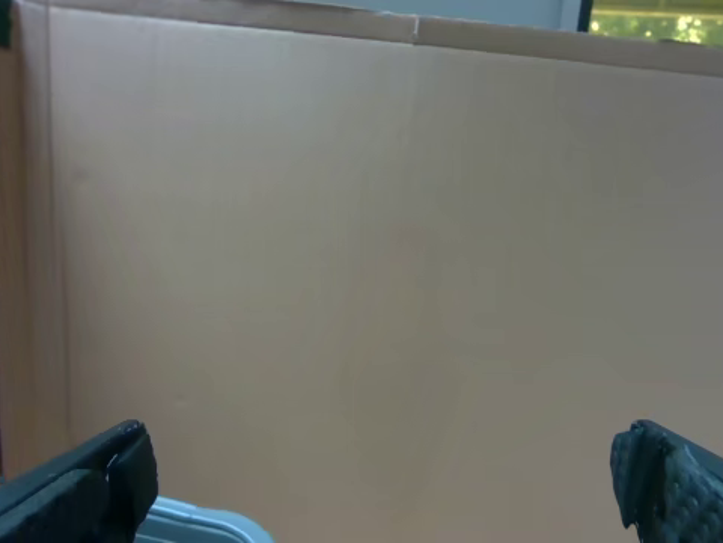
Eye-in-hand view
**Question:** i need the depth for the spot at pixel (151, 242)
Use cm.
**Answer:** Approx. 69.7 centimetres

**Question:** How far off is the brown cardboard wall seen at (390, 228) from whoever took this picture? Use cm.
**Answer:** Approx. 63.5 centimetres

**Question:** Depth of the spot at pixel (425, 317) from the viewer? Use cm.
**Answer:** Approx. 65.0 centimetres

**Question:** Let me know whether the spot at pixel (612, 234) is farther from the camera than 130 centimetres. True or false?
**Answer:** False

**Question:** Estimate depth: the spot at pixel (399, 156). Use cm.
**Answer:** Approx. 61.7 centimetres

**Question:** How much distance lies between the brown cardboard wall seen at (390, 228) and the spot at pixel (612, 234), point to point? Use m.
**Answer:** Approx. 0.277 metres

